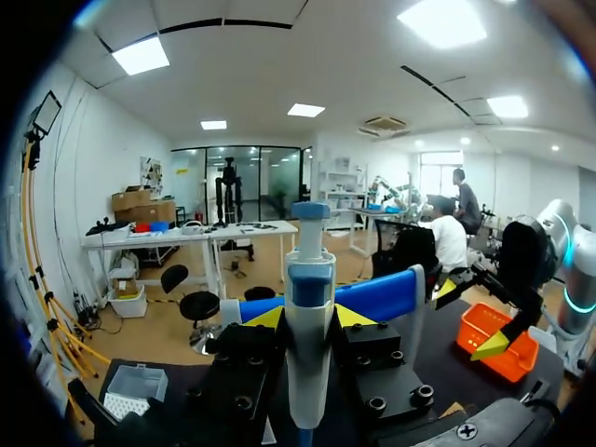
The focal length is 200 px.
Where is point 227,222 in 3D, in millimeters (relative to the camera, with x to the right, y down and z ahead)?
(-1221, -167, 2867)

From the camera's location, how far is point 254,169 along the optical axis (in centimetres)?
536.0

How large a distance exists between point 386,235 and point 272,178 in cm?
483.9

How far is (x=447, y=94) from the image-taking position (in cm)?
167.6

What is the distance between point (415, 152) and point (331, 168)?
311.9 cm

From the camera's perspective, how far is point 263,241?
3898 millimetres

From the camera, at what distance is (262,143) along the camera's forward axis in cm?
518.6

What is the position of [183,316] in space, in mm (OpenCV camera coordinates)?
(-833, 562, 1062)

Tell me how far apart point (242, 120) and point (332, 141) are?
2224mm

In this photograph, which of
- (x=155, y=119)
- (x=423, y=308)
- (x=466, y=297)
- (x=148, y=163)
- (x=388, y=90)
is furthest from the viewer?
(x=148, y=163)

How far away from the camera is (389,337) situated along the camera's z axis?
0.07m

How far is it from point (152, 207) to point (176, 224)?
989 mm

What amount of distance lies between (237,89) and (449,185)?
18.396 feet

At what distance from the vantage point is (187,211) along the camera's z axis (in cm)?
492.9

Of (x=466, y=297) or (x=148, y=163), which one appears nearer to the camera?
(x=466, y=297)

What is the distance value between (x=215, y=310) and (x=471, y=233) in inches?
109.70

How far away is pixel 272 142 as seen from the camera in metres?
5.27

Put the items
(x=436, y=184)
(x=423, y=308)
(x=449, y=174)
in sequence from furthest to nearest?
(x=436, y=184), (x=449, y=174), (x=423, y=308)

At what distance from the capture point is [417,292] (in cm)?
27.7

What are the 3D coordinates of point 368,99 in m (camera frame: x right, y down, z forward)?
(0.965, -2.120, 2.500)

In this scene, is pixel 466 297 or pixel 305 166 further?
pixel 305 166

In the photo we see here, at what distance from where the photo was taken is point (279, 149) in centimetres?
543.5
